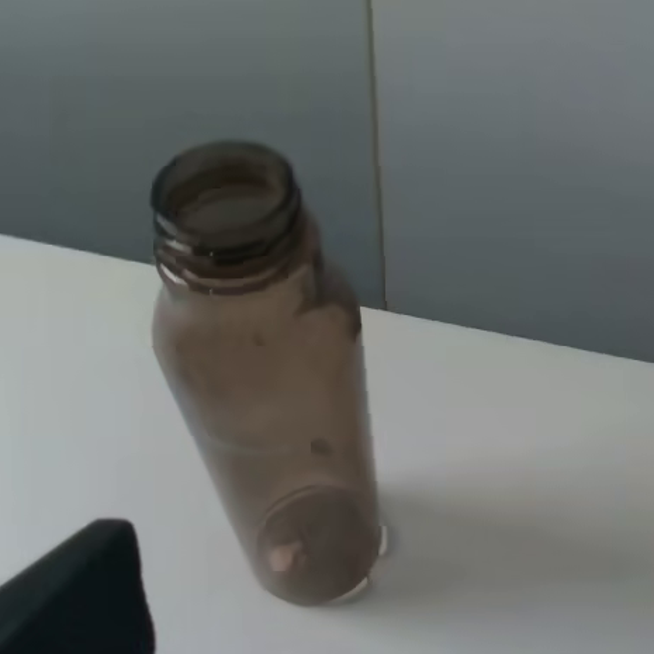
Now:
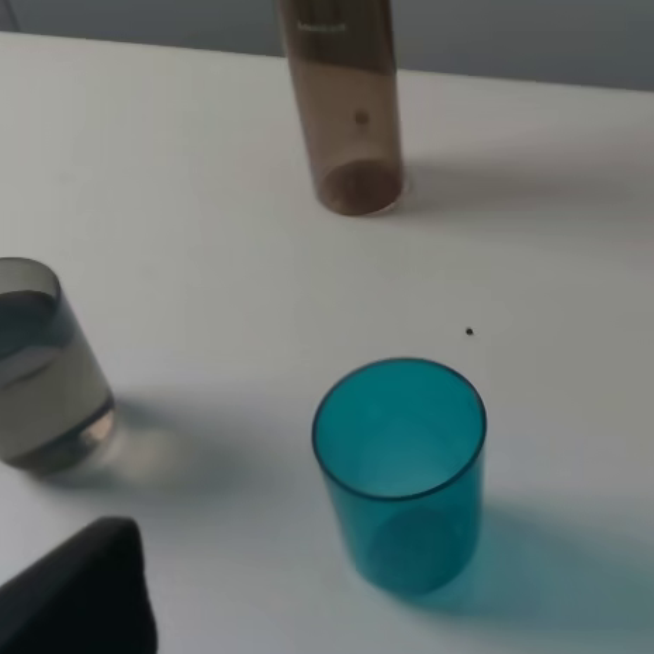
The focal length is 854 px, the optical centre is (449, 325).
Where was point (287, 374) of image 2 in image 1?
out of view
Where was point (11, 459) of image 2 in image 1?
out of view
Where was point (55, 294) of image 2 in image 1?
out of view
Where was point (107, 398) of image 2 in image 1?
out of view
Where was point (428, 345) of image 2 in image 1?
out of view
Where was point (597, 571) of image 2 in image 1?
out of view
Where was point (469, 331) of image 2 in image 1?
out of view
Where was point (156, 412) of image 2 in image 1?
out of view
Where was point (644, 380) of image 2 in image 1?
out of view
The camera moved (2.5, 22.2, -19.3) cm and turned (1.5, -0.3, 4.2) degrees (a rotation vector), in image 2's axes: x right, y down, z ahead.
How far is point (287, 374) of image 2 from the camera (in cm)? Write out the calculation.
In image 1: out of view, so can't triangulate
Estimated depth ≈ 48.0 cm
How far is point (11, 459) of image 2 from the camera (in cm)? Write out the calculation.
In image 1: out of view, so can't triangulate
Estimated depth ≈ 42.2 cm
